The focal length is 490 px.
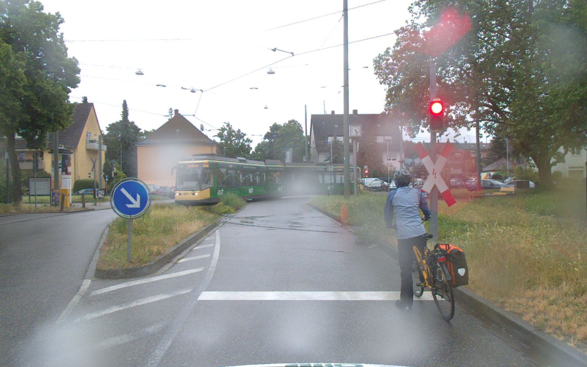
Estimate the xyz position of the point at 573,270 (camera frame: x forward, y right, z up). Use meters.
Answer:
(6.53, 3.64, -1.13)

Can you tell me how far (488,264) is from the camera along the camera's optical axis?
7.28m

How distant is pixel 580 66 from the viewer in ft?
69.4

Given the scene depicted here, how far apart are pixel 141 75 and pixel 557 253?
110 ft

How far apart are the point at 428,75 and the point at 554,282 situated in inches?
1041

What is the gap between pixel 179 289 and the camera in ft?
28.2

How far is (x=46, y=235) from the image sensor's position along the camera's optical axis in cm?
806

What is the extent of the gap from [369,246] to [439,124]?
2798cm

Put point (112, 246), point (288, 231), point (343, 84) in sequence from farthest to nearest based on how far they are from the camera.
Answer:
point (343, 84)
point (288, 231)
point (112, 246)

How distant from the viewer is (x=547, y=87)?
27.1 m

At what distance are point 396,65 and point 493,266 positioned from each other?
4.36m

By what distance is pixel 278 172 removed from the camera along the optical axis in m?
45.6

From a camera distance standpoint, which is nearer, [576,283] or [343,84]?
[576,283]

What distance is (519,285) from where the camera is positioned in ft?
21.1

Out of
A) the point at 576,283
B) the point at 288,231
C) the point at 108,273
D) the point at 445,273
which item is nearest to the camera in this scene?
the point at 445,273

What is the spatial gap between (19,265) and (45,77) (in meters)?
21.2

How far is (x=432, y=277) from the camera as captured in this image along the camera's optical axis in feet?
18.0

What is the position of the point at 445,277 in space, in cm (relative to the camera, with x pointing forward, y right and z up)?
(535, 160, -100)

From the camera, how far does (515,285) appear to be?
6.42 meters

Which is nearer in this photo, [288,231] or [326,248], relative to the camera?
[326,248]

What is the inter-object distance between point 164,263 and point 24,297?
2284 millimetres

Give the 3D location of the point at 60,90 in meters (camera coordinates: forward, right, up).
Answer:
(27.54, -13.23, 4.81)

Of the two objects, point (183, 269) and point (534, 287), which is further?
point (183, 269)
